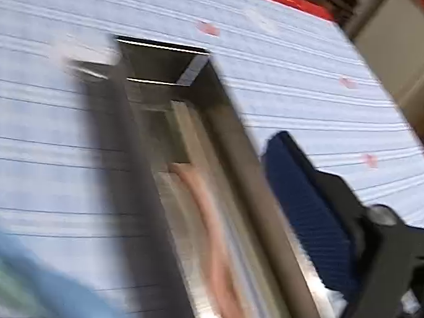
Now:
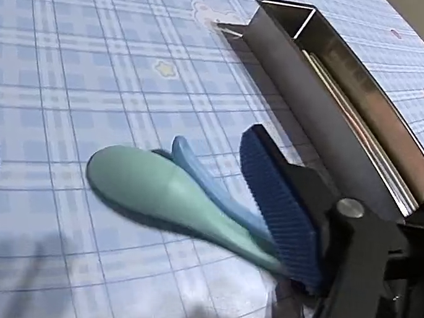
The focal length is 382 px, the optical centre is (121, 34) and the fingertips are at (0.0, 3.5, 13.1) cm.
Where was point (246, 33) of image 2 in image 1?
[111, 75]
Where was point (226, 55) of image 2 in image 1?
[66, 99]
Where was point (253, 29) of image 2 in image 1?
[114, 71]
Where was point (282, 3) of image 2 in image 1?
[150, 45]
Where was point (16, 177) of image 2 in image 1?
out of view
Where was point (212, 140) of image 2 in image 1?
out of view
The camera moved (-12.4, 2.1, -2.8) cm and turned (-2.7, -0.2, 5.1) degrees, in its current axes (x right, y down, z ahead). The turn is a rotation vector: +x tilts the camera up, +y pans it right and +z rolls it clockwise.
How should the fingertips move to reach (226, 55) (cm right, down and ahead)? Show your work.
In image 1: (66, 99)
Lens distortion: small
Without the rotation = (66, 99) rotated by (2.7, 0.2, -5.1) degrees = (73, 85)
Shift in x = 73 - 226 = -153 px
Pixels from centre = 73 - 121 = -48 px
Depth = (focal length · move right - pixels from centre · move ahead) / shift = (382 · (-12.4) - (-48) · (-2.8)) / (-153) = (-4736.8 - 134.4) / (-153) = -4871.2 / (-153) = 31.8 cm
Right of the camera ≈ 9.0 cm
Down from the camera ≈ 1.8 cm
Offset = (right, down, depth) - fingertips = (9.0, 1.8, 31.8) - (0.0, 3.5, 13.1) = (9.0, -1.7, 18.7) cm
Between the fingers? no
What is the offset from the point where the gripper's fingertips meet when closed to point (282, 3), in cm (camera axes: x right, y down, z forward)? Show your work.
In image 1: (150, 45)
Lens distortion: too large to triangulate
Depth ≈ 33.6 cm
Right of the camera ≈ 15.2 cm
Down from the camera ≈ -2.9 cm
Offset = (right, down, depth) - fingertips = (15.2, -2.9, 33.6) - (0.0, 3.5, 13.1) = (15.2, -6.4, 20.5) cm
Between the fingers? no
